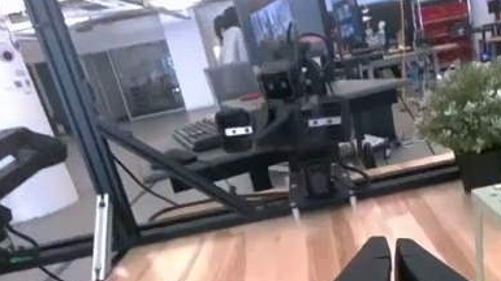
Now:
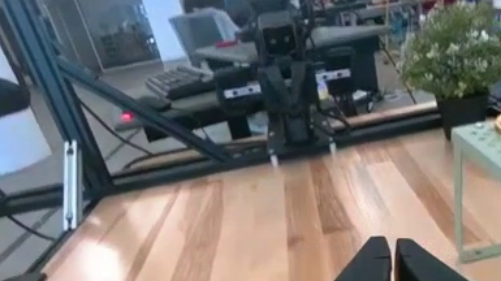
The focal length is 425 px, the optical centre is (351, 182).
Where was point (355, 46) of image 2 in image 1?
[374, 98]
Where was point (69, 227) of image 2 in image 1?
[97, 278]
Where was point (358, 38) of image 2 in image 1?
[376, 91]
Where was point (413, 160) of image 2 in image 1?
[432, 213]
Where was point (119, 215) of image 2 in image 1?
[145, 267]
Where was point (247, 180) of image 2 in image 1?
[270, 233]
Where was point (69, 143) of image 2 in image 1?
[101, 196]
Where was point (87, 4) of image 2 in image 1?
[120, 58]
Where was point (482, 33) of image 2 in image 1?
[497, 91]
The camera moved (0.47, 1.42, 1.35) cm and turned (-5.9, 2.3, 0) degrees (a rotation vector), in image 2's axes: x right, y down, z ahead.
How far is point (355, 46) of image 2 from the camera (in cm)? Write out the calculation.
Match in image 1: (374, 98)
Lens distortion: small
Corrected for the turn = (374, 98) rotated by (5.9, -2.3, 0) degrees = (357, 52)
Shift in y = 52 - 46 = 6 px, too small to triangulate
Depth by eye ≈ 116.4 cm
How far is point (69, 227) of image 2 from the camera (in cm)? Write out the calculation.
Match in image 1: (97, 278)
Lens distortion: small
Corrected for the turn = (97, 278) rotated by (5.9, -2.3, 0) degrees = (78, 235)
Shift in x = 78 - 69 = 9 px, too small to triangulate
Depth by eye ≈ 62.4 cm
